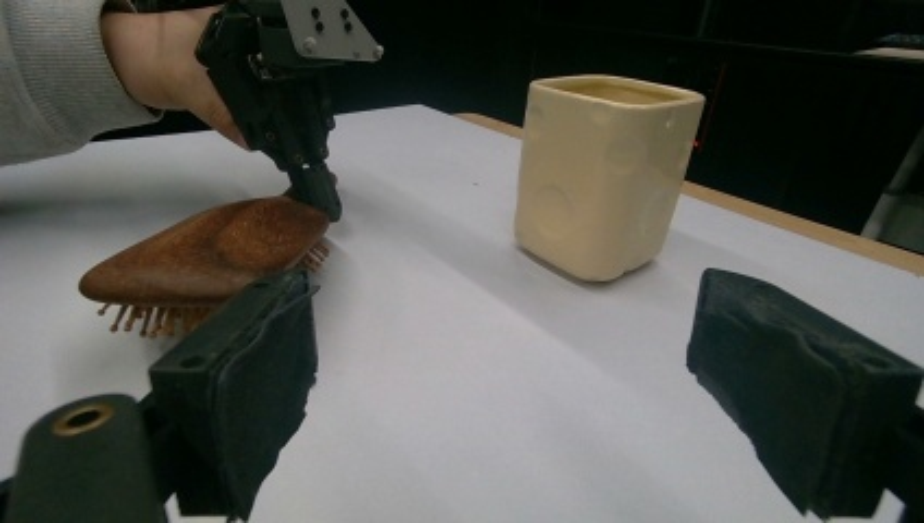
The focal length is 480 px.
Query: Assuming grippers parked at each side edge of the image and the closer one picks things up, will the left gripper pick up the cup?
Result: No.
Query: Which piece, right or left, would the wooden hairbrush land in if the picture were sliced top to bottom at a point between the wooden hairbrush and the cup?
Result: Left.
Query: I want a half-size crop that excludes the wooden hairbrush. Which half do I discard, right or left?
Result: Left.
